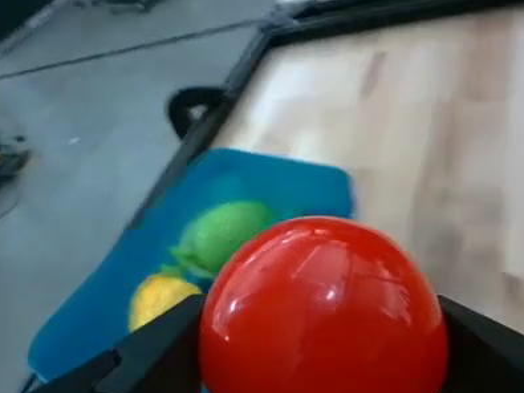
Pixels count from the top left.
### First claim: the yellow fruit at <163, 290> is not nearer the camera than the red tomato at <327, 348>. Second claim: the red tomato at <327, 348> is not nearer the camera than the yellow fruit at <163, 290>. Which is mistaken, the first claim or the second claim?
the second claim

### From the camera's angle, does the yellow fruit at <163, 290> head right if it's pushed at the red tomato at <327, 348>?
yes

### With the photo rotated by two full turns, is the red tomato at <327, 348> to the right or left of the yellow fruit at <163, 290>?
right

